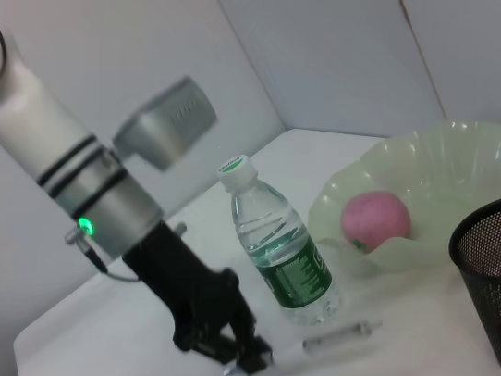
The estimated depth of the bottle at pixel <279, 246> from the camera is 50.8 cm.
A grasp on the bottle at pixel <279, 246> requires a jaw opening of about 6.0 cm.
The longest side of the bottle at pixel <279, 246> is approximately 18.1 cm.
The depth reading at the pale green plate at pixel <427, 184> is 63.1 cm.
